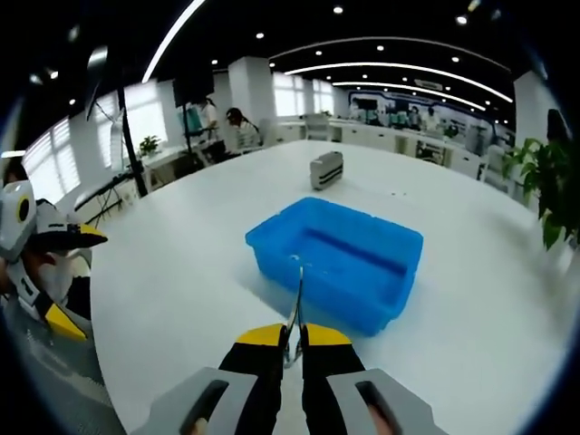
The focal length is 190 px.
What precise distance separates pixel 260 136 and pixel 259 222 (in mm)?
2145

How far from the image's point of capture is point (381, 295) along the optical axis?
0.600 ft

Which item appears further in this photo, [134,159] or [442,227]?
[134,159]

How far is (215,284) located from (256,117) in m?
4.255

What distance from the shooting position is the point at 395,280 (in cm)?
19.7

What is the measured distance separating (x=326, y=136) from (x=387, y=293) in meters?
2.860

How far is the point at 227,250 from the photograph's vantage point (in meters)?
0.263

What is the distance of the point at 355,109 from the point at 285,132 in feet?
9.481

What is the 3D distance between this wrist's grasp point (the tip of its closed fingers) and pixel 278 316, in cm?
5.7

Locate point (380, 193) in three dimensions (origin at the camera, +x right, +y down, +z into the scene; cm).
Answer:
(19.7, -8.7, 39.4)

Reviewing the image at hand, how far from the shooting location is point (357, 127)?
2.225 metres

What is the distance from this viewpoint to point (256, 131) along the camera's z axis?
202.8cm

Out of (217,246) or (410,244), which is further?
(217,246)

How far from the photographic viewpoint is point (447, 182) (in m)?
0.472

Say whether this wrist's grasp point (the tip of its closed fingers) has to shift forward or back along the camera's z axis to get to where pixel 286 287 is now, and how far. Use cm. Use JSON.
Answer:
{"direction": "forward", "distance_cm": 7.6}

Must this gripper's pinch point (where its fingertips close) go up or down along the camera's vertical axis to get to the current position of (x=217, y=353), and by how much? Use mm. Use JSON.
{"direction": "down", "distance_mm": 50}

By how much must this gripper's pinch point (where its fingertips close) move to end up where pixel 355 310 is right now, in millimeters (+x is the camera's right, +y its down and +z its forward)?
(48, 3, 18)

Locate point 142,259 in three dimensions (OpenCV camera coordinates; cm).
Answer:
(-25.3, 4.7, 24.9)

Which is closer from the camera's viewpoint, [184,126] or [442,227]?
[442,227]

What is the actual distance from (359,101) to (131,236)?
227.80 inches

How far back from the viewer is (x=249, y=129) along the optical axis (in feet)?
6.395

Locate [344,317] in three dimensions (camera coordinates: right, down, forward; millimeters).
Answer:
(48, 79, 160)

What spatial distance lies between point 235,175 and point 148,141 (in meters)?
2.766

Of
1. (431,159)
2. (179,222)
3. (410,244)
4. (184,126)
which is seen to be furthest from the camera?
(431,159)

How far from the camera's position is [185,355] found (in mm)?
134

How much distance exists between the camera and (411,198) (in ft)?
1.215

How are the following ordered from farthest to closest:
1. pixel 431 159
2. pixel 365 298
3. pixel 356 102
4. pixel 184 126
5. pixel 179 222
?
pixel 356 102 > pixel 431 159 > pixel 184 126 > pixel 179 222 > pixel 365 298
